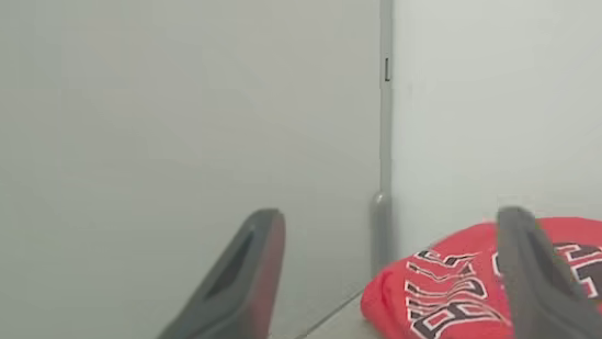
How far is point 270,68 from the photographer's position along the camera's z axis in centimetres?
65.8

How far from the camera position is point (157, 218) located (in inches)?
22.78

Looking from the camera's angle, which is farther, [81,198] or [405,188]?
[405,188]

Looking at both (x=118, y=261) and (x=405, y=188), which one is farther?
(x=405, y=188)

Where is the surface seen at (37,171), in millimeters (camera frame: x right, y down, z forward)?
(-206, 2, 471)

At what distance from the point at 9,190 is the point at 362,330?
29.1cm

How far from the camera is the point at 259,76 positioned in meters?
0.647

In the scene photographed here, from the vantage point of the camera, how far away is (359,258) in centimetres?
89.0

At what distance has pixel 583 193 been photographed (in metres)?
0.685

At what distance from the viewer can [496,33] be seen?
71.3 centimetres

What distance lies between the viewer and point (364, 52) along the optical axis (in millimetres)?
786

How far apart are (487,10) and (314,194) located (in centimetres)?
35.1

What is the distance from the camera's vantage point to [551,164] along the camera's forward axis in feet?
2.326

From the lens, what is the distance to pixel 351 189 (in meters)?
0.830

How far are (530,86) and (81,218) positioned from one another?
21.95 inches

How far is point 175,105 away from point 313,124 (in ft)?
0.699

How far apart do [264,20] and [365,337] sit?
15.33 inches

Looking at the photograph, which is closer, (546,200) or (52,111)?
(52,111)

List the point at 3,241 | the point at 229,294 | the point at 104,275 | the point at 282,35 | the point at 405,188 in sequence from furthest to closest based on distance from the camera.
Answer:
1. the point at 405,188
2. the point at 282,35
3. the point at 104,275
4. the point at 3,241
5. the point at 229,294

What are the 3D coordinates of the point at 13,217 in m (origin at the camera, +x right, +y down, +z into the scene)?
(-0.221, 0.038, 0.464)

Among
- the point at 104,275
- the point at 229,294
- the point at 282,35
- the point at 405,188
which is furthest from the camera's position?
the point at 405,188

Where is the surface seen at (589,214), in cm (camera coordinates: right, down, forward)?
(39.7, 6.2, 68.7)

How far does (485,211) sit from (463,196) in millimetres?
43
